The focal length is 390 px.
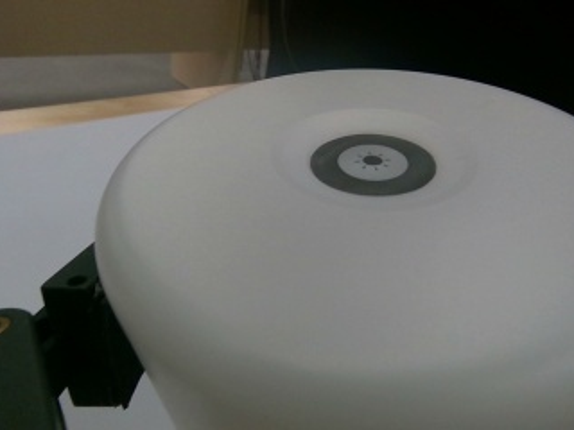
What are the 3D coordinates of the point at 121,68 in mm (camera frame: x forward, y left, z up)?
(2187, 905, 803)

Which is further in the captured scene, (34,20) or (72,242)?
(34,20)

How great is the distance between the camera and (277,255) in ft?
0.201

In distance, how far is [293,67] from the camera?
54.58 inches

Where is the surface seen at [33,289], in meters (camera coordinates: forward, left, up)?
(0.217, 0.136, -0.040)

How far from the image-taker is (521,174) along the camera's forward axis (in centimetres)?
6.8

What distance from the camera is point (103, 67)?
2.126 m

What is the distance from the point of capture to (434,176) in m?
0.072

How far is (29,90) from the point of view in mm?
1723

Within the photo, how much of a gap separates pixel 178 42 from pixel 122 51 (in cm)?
24.1

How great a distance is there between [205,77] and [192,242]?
7.465 ft

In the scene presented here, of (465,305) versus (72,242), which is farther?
(72,242)

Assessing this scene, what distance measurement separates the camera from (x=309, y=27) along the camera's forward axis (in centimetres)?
124.8

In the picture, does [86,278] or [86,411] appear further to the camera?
[86,411]

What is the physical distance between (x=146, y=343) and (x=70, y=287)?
2.4 cm

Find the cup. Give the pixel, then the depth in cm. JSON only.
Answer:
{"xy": [381, 260], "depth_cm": 5.9}

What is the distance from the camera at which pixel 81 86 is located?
6.212 ft

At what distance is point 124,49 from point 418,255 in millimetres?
1736
